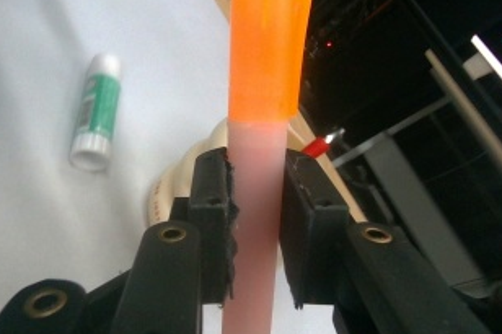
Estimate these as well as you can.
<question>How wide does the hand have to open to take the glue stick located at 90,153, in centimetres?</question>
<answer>2.4</answer>
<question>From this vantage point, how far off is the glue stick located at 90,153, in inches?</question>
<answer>9.1</answer>
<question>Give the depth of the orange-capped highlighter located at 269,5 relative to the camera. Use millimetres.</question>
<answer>75</answer>
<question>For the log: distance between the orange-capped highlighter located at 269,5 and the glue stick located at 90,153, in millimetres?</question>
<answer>184</answer>
